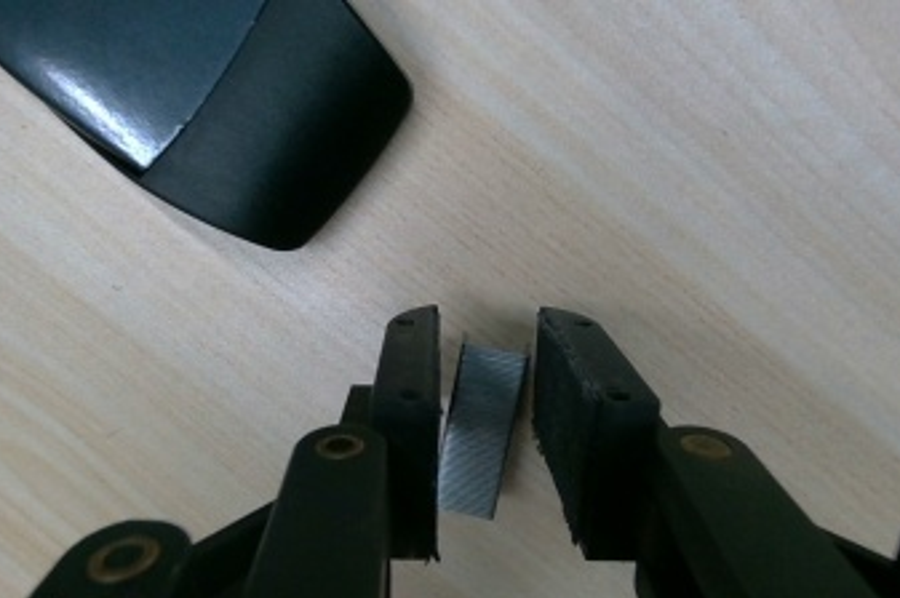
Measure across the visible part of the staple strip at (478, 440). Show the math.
Real span ≈ 2.9 cm
Edge pixels: (464, 512), (497, 348)
Span in the image = √((497 − 464)² + (512 − 348)²) = 167 px
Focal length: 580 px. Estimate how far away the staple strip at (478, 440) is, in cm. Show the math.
Distance = focal length × real span ÷ span in the image = 580 × 2.9 ÷ 167 = 10.1 cm
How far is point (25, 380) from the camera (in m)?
0.129
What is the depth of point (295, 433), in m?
0.124
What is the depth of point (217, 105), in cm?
9.5
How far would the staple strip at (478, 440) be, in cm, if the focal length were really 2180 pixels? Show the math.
Distance = focal length × real span ÷ span in the image = 2180 × 2.9 ÷ 167 = 37.9 cm
